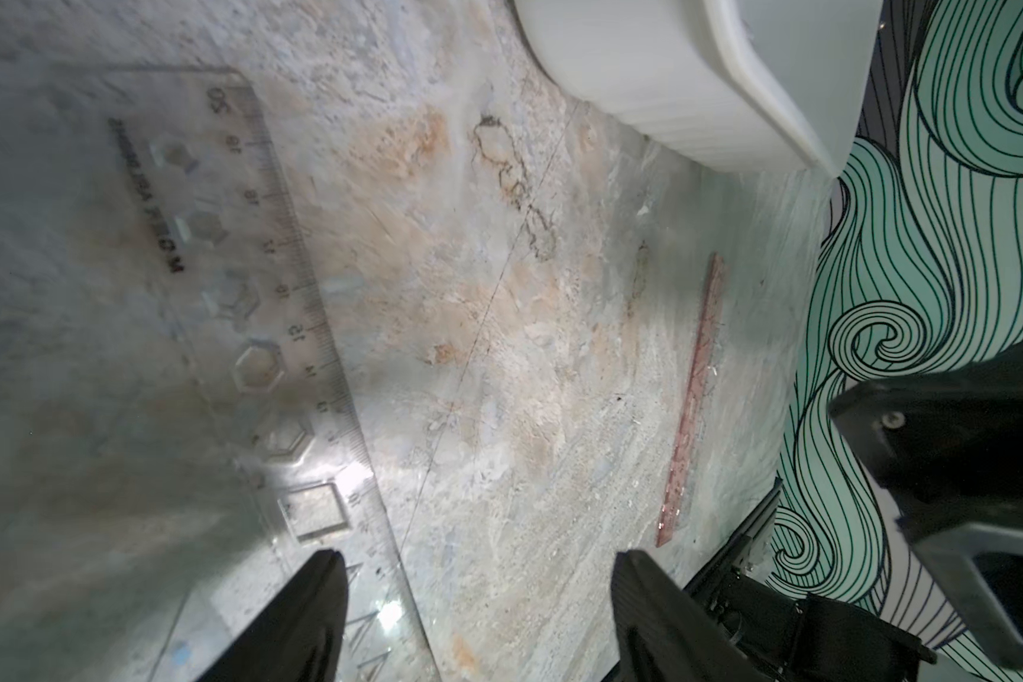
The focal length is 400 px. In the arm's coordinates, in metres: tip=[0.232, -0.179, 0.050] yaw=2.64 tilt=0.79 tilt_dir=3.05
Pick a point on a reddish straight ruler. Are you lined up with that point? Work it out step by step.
Reddish straight ruler: pixel (714, 285)
Going straight down, the gripper lands at: (386, 495)
Error right in the image ~ 0.275 m
Error up in the image ~ 0.054 m
Image right, in the arm's axes = (cos(yaw), sin(yaw)) = (cos(2.64), sin(2.64)) = (-0.877, 0.481)
Image up, in the arm's axes = (-sin(yaw), cos(yaw)) = (-0.481, -0.877)
Move = error right * image right + error up * image up = 0.275 * (-0.877, 0.481) + 0.054 * (-0.481, -0.877) = (-0.267, 0.085) m
Goal = tip + move = (0.232, -0.179) + (-0.267, 0.085) = (-0.035, -0.094) m
Distance to move = sqrt((-0.267)**2 + 0.085**2) = 0.280 m
Lined up (within 0.02 m)? 0.280 >= 0.02, so no
